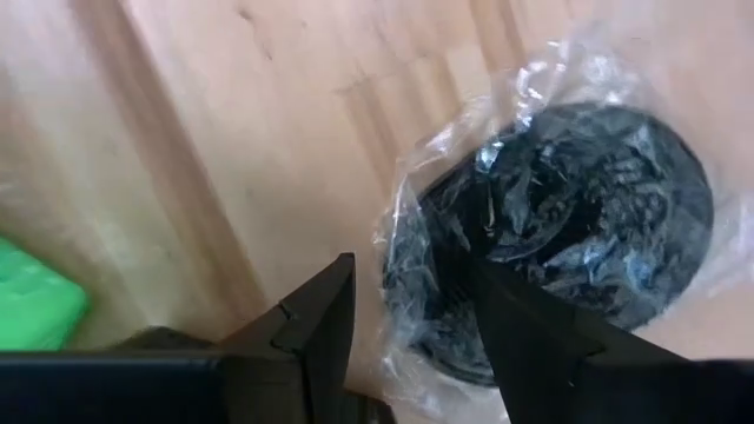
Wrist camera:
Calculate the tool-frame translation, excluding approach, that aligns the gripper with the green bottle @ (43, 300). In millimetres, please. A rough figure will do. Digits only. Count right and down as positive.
(-126, 17)
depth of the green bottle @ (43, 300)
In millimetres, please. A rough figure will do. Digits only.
130
